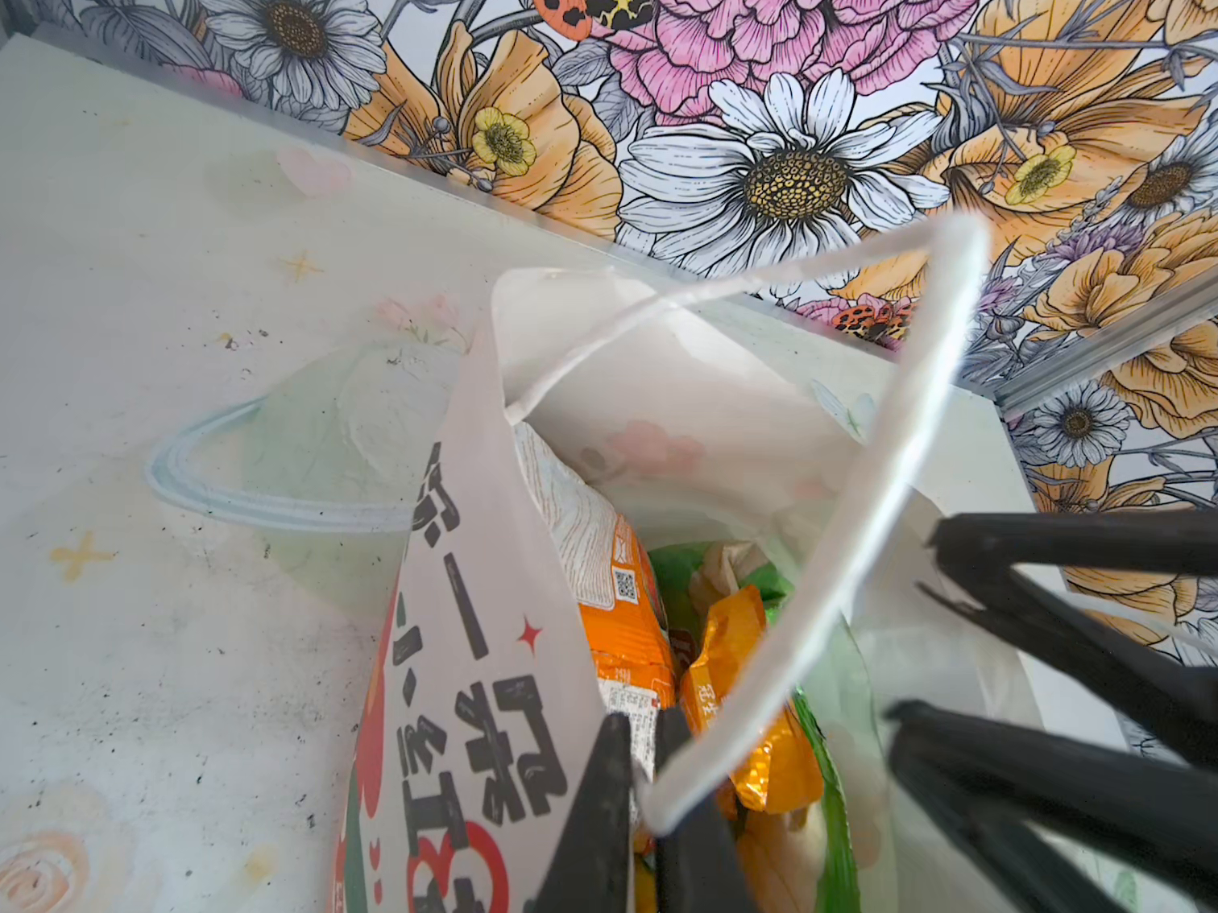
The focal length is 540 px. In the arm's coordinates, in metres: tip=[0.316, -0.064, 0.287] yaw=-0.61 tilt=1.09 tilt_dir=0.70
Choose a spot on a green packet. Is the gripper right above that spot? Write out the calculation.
Green packet: at (808, 898)
Spot straight below the gripper: (642, 749)
Offset right in the image ≈ 0.106 m
Offset up in the image ≈ -0.033 m
Image right, in the arm's axes = (cos(yaw), sin(yaw)) = (cos(-0.61), sin(-0.61)) = (0.820, -0.573)
Image up, in the arm's axes = (-sin(yaw), cos(yaw)) = (0.573, 0.820)
Move = offset right × image right + offset up × image up = 0.106 × (0.820, -0.573) + (-0.033) × (0.573, 0.820) = (0.068, -0.088) m
New position = tip + move = (0.316, -0.064) + (0.068, -0.088) = (0.384, -0.152) m
Distance to move = √(0.068² + (-0.088)²) = 0.111 m
Lined up (within 0.02 m)? 0.111 ≥ 0.02, so no
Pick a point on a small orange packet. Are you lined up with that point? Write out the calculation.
Small orange packet: at (776, 781)
Spot straight below the gripper: (642, 749)
Offset right in the image ≈ 0.088 m
Offset up in the image ≈ -0.002 m
Image right, in the arm's axes = (cos(yaw), sin(yaw)) = (cos(-0.61), sin(-0.61)) = (0.820, -0.573)
Image up, in the arm's axes = (-sin(yaw), cos(yaw)) = (0.573, 0.820)
Move = offset right × image right + offset up × image up = 0.088 × (0.820, -0.573) + (-0.002) × (0.573, 0.820) = (0.071, -0.052) m
New position = tip + move = (0.316, -0.064) + (0.071, -0.052) = (0.387, -0.116) m
Distance to move = √(0.071² + (-0.052)²) = 0.088 m
Lined up (within 0.02 m)? 0.088 ≥ 0.02, so no
